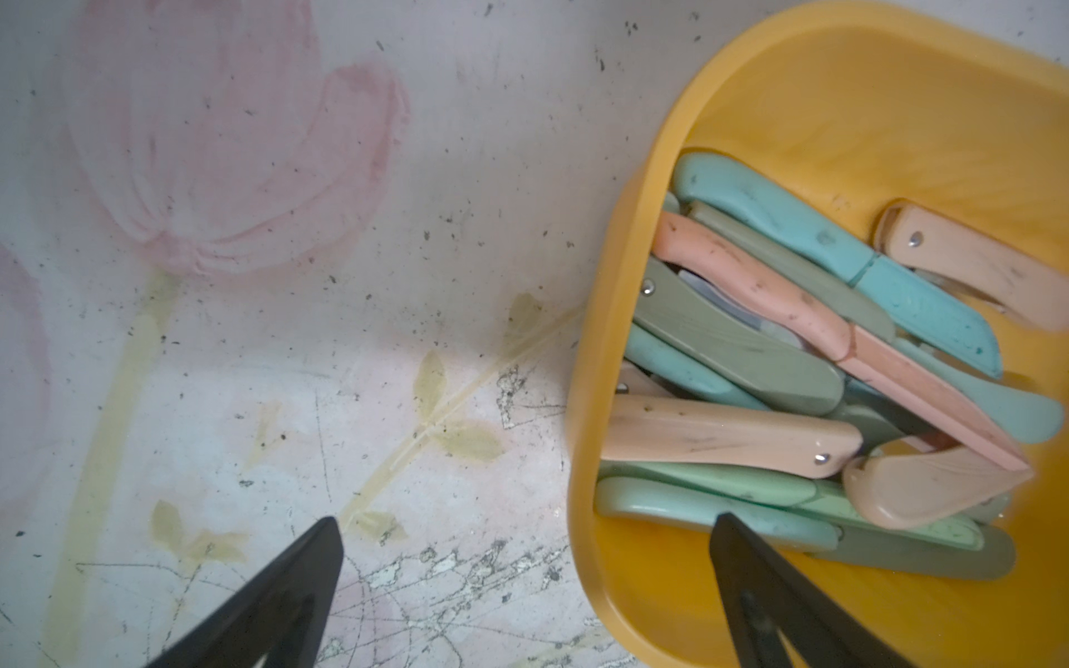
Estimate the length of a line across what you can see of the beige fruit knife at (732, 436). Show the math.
Real size ≈ 1.9 cm
Endpoints: (730, 463), (735, 407)
Apparent size = √((735 - 730)² + (463 - 407)²) = 56 px
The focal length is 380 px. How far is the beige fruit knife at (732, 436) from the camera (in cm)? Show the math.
Depth = focal length · real size / apparent size = 380 · 1.9 / 56 = 12.9 cm
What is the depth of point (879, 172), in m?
0.142
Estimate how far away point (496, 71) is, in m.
0.139
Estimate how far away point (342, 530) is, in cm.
15.4
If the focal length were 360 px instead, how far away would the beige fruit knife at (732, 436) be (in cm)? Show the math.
Depth = focal length · real size / apparent size = 360 · 1.9 / 56 = 12.2 cm
